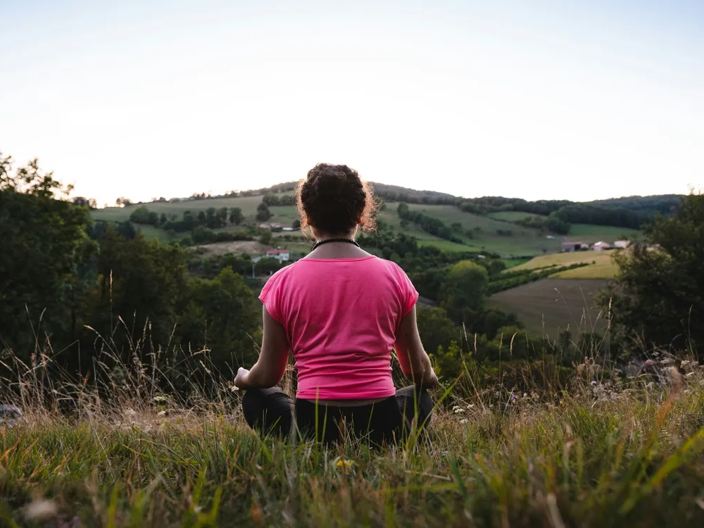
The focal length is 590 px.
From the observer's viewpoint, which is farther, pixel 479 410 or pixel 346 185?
pixel 479 410

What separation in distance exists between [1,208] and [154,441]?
21545mm

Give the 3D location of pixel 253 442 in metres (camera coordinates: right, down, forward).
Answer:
(-0.40, 0.72, 2.34)

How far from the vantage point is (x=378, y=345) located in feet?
9.27

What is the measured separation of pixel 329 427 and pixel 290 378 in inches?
65.1

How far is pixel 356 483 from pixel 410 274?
60.3 meters

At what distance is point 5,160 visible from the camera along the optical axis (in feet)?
71.8

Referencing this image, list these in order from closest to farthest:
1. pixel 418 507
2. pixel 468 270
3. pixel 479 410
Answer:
1. pixel 418 507
2. pixel 479 410
3. pixel 468 270

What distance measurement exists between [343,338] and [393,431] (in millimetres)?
519

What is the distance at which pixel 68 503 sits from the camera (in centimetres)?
179

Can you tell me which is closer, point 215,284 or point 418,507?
point 418,507

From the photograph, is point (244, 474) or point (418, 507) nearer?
point (418, 507)

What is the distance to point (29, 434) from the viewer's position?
309 cm

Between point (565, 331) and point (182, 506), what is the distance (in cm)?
534

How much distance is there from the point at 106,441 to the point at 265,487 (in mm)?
1588

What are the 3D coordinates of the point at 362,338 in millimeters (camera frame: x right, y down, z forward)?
(51, 356, 2790)

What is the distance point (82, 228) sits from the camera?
2471 cm

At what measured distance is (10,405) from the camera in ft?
16.0

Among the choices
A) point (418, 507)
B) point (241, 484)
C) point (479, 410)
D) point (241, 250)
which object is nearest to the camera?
point (418, 507)

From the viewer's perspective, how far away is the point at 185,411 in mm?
4412

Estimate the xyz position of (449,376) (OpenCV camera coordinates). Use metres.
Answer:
(3.41, 3.95, 20.78)

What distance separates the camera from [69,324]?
2349 cm

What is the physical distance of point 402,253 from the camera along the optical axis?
2636 inches
